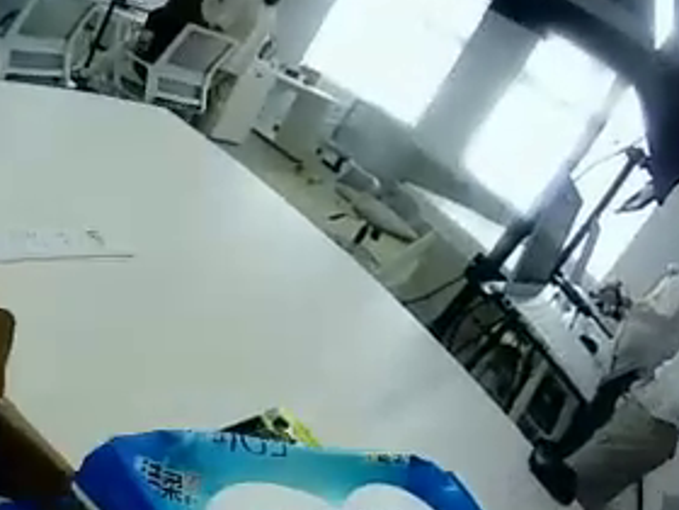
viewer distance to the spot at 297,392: 460 mm.
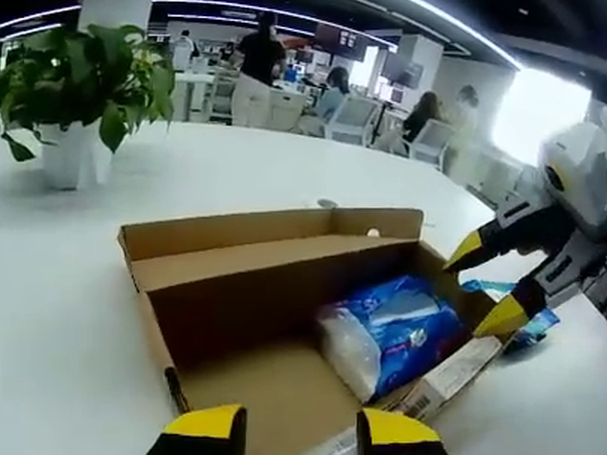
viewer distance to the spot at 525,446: 206 mm.
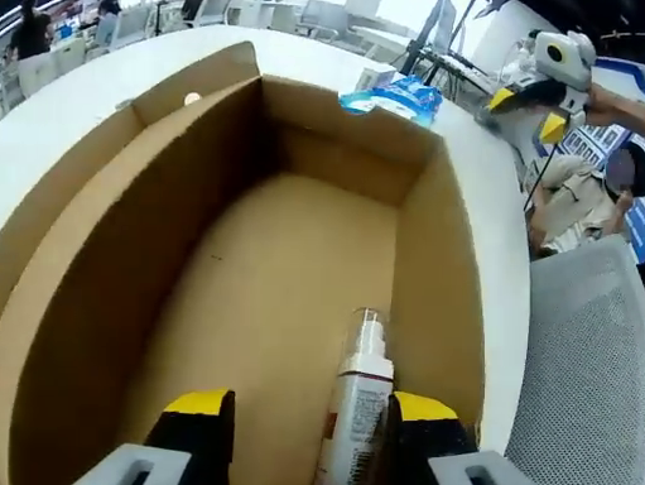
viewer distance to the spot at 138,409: 100 mm.
